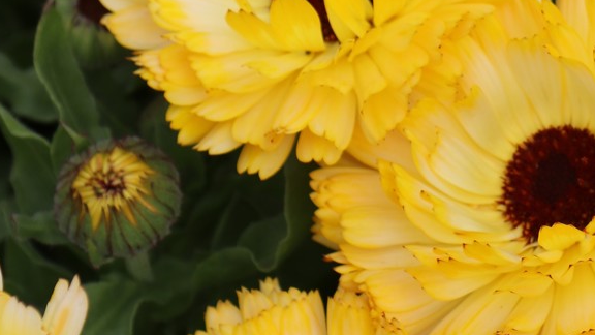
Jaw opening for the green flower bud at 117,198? 1.9 centimeters.
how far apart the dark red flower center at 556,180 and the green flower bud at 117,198 6.4 centimeters.
